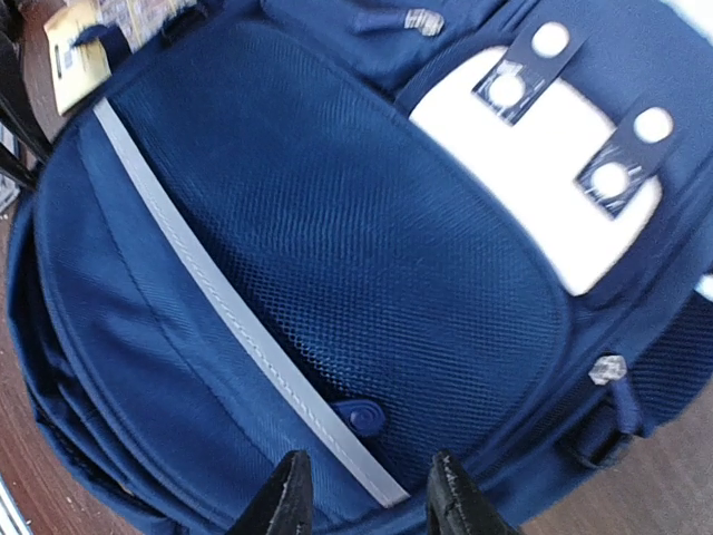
**Question:** Tell me how the hand must move, in its own frame, to be at the bag at column 370, row 236.
**Answer:** Right 0.0 inches / up 1.7 inches / forward 2.5 inches.

